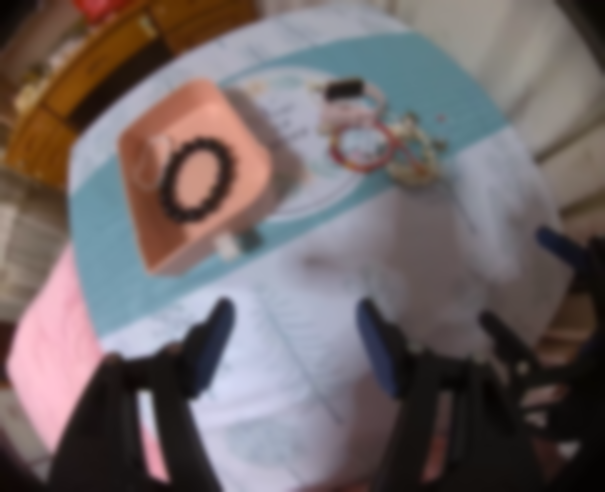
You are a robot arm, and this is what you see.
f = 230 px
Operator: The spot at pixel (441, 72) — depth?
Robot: 23.0 centimeters.
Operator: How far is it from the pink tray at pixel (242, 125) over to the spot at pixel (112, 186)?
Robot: 20.7 centimeters.
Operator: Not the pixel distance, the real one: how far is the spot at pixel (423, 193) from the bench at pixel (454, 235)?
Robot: 5.2 centimeters.
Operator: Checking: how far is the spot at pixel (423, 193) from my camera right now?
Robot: 20.1 centimeters.
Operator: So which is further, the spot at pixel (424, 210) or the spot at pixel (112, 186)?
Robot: The spot at pixel (112, 186).
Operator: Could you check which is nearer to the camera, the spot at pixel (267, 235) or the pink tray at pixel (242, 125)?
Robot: The pink tray at pixel (242, 125).
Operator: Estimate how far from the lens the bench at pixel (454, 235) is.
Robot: 19.2 centimeters.
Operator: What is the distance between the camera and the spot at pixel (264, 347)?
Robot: 18.8 centimeters.
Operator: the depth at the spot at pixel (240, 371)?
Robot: 18.5 centimeters.
